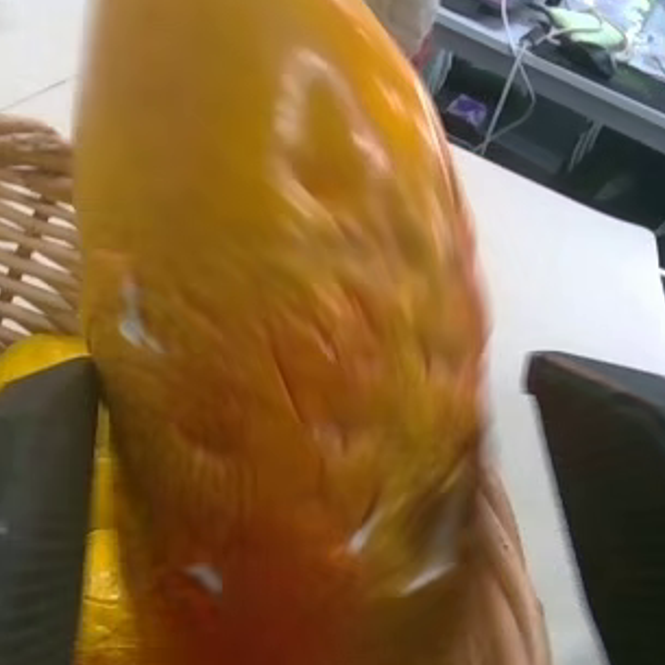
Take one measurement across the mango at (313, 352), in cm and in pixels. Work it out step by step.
Actual span: about 4.0 cm
Endpoints: (104, 390), (489, 322)
Span in the image = sqrt((489 - 104)^2 + (390 - 322)^2) = 391 px
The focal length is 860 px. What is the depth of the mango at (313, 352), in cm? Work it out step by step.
Distance = focal length * actual span / span in the image = 860 * 4.0 / 391 = 8.8 cm
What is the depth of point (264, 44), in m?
0.082
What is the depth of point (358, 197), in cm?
8.1
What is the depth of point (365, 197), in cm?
8.1
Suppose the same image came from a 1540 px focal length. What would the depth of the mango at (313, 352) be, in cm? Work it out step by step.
Distance = focal length * actual span / span in the image = 1540 * 4.0 / 391 = 15.8 cm
